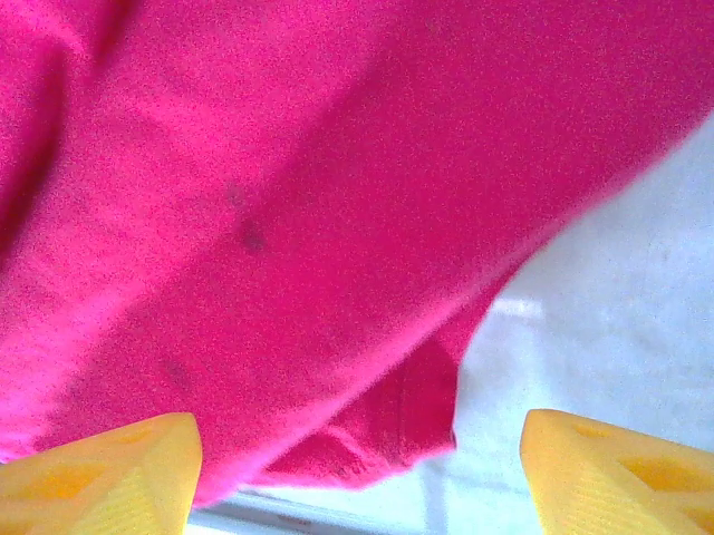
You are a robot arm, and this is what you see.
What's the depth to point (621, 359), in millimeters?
146 millimeters
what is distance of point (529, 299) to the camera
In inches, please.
5.8 inches
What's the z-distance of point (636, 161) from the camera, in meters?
0.119 meters
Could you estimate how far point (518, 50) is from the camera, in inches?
4.5 inches
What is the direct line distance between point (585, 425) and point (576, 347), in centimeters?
7.6 centimeters
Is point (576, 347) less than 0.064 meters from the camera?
No
